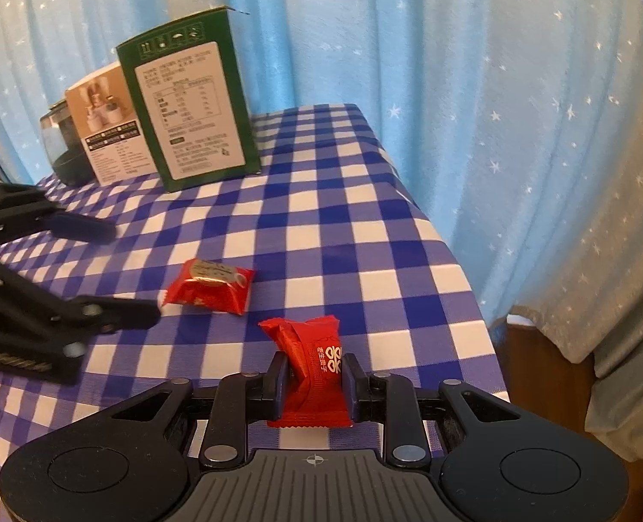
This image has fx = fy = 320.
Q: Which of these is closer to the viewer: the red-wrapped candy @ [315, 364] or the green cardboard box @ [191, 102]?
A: Looks like the red-wrapped candy.
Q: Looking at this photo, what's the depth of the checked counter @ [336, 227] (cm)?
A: Approximately 28.0 centimetres.
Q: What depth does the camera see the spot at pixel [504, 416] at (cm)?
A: Estimated at 6.6 centimetres.
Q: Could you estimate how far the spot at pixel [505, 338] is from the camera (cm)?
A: That's 99.1 centimetres.
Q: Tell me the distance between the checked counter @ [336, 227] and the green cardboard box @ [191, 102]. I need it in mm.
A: Just about 209 millimetres.
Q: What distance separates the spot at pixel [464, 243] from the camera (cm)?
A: Around 75.3 centimetres.
